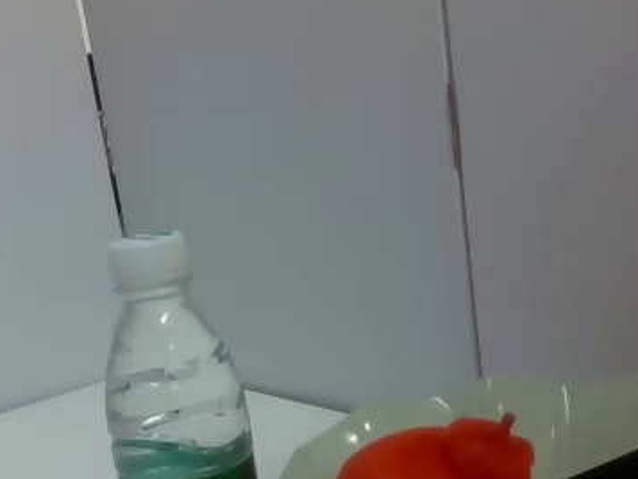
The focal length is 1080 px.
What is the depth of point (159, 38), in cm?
82.3
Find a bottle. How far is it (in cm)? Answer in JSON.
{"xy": [176, 399], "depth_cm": 43.2}
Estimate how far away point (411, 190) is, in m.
0.645
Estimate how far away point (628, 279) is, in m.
0.536
